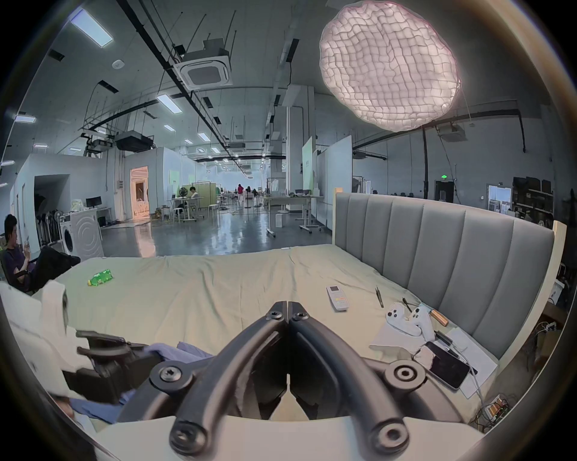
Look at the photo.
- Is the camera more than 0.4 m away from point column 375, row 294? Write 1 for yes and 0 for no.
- 1
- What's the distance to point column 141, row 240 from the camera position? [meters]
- 2.95 m.
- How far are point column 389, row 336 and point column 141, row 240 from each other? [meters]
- 4.45 m.
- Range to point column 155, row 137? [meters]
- 4.96 m.
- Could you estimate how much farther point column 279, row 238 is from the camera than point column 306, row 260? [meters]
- 2.22 m.
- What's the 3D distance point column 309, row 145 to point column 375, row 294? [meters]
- 4.01 m.
